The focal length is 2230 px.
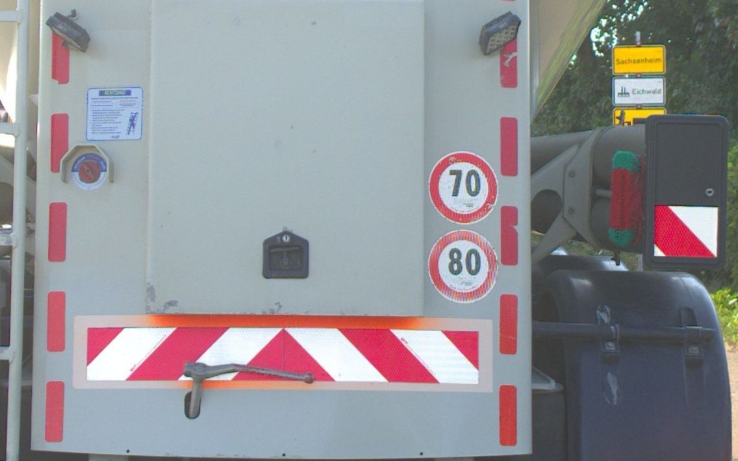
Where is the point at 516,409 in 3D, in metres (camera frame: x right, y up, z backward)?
(0.39, -0.48, -5.99)

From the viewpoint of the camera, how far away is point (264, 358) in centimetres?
585

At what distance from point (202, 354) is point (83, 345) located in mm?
355

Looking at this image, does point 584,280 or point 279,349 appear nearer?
point 279,349

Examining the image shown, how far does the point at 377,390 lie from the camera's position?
5.86 metres

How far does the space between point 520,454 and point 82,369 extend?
47.4 inches

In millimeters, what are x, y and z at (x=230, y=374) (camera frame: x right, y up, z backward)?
(-362, -376, -5836)

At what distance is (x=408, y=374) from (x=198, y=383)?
0.55 meters

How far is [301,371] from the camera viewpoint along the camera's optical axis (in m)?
5.87

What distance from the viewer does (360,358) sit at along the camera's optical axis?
585 cm

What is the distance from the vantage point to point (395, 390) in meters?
5.89

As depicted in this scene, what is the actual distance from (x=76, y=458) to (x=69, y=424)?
0.10 meters

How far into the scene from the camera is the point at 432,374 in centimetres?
591

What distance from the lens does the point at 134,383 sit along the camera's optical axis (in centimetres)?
585

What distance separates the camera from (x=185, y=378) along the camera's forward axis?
5888 mm

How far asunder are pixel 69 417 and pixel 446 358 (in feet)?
3.32

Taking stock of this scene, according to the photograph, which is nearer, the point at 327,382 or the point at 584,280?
the point at 327,382

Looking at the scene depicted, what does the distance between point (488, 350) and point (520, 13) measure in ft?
3.04

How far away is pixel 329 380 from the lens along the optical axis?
5876 mm

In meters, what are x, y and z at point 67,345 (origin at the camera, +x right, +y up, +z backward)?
(-0.80, -0.30, -5.92)

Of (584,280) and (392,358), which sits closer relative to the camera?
(392,358)
